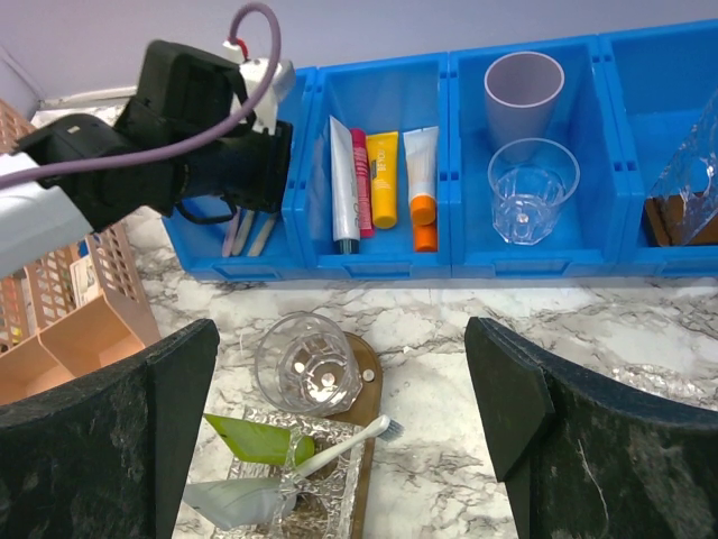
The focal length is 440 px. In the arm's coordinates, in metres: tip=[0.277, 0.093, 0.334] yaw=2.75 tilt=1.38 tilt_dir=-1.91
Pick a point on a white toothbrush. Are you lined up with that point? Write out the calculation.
White toothbrush: at (348, 442)
Going straight down, the gripper lands at: (425, 442)
Offset right in the image ~ -0.044 m
Offset up in the image ~ -0.014 m
Image right, in the arm's axes = (cos(yaw), sin(yaw)) = (cos(2.75), sin(2.75)) = (-0.924, 0.382)
Image up, in the arm's axes = (-sin(yaw), cos(yaw)) = (-0.382, -0.924)
Move = offset right * image right + offset up * image up = -0.044 * (-0.924, 0.382) + (-0.014) * (-0.382, -0.924) = (0.046, -0.004) m
New position = tip + move = (0.277, 0.093) + (0.046, -0.004) = (0.323, 0.089) m
Length of the move = sqrt(0.046**2 + (-0.004)**2) = 0.046 m
Lined up (within 0.02 m)? 0.046 >= 0.02, so no
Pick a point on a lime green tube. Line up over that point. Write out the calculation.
Lime green tube: at (263, 438)
Going straight down, the gripper lands at: (425, 442)
Offset right in the image ~ -0.109 m
Offset up in the image ~ -0.009 m
Image right, in the arm's axes = (cos(yaw), sin(yaw)) = (cos(2.75), sin(2.75)) = (-0.924, 0.382)
Image up, in the arm's axes = (-sin(yaw), cos(yaw)) = (-0.382, -0.924)
Move = offset right * image right + offset up * image up = -0.109 * (-0.924, 0.382) + (-0.009) * (-0.382, -0.924) = (0.104, -0.033) m
New position = tip + move = (0.277, 0.093) + (0.104, -0.033) = (0.381, 0.060) m
Length of the move = sqrt(0.104**2 + (-0.033)**2) = 0.109 m
Lined up already (within 0.02 m)? 0.109 >= 0.02, so no
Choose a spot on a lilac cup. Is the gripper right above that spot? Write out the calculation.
Lilac cup: at (524, 85)
Going straight down, the gripper lands at: (425, 442)
Offset right in the image ~ 0.145 m
Offset up in the image ~ 0.352 m
Image right, in the arm's axes = (cos(yaw), sin(yaw)) = (cos(2.75), sin(2.75)) = (-0.924, 0.382)
Image up, in the arm's axes = (-sin(yaw), cos(yaw)) = (-0.382, -0.924)
Move = offset right * image right + offset up * image up = 0.145 * (-0.924, 0.382) + 0.352 * (-0.382, -0.924) = (-0.268, -0.270) m
New position = tip + move = (0.277, 0.093) + (-0.268, -0.270) = (0.009, -0.177) m
Length of the move = sqrt((-0.268)**2 + (-0.270)**2) = 0.380 m
Lined up (within 0.02 m)? 0.380 >= 0.02, so no
